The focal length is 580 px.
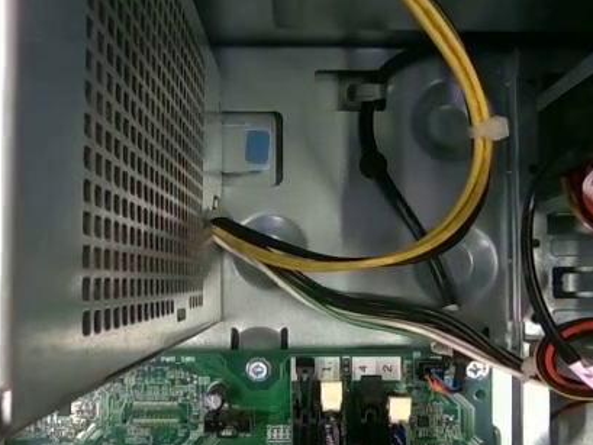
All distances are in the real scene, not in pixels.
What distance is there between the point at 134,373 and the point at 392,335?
0.290 feet

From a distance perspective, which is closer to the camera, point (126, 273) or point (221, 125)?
point (126, 273)

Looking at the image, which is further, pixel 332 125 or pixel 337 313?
pixel 332 125

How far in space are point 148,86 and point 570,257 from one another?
0.158 metres

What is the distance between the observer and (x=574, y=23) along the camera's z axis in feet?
0.617

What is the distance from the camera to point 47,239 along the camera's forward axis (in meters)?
0.061

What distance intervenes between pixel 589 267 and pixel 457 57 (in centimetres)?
11.0

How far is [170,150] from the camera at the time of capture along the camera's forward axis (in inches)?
4.95

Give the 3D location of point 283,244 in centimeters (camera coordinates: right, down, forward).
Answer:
(-0.4, 0.7, 17.5)

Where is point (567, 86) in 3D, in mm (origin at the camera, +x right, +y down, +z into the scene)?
(84, -42, 180)

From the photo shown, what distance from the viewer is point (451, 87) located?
0.212m

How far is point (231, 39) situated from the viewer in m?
0.209

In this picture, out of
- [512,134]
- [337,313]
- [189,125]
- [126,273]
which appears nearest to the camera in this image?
[126,273]

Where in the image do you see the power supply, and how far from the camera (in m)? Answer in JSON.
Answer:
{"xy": [58, 151], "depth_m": 0.065}

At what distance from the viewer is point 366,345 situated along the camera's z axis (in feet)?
0.648

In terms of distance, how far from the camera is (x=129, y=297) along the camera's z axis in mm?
92

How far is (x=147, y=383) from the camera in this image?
0.622 feet

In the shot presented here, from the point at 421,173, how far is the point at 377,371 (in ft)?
0.237
